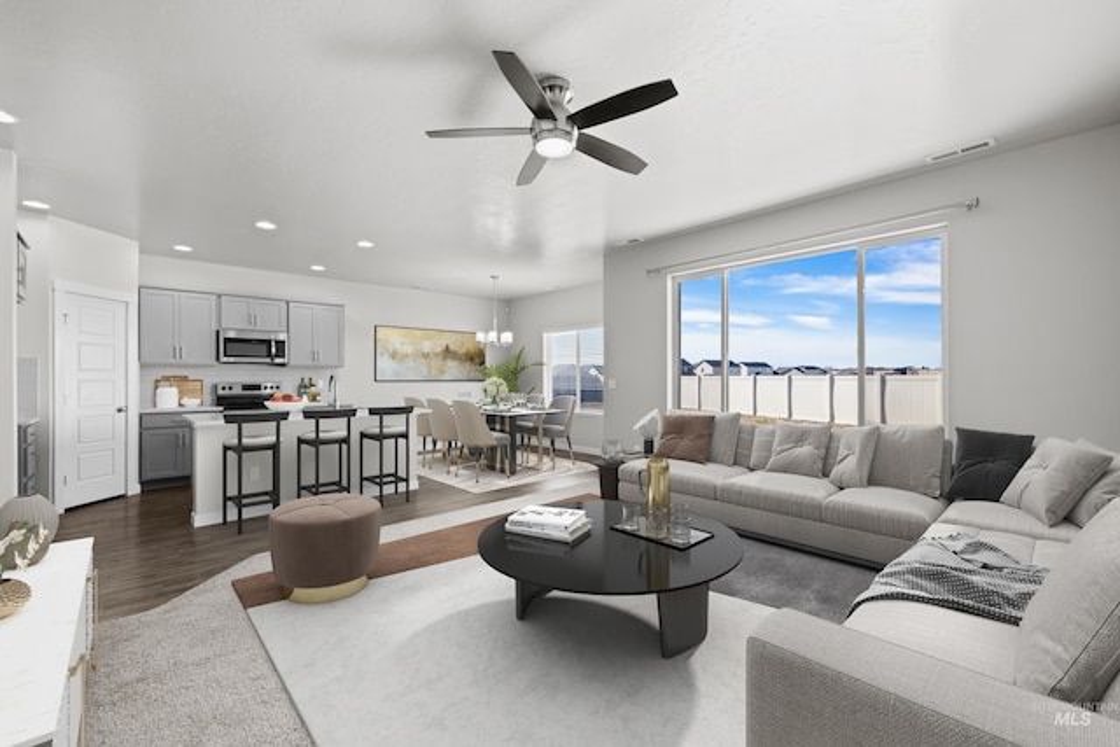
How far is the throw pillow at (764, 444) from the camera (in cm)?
406.2
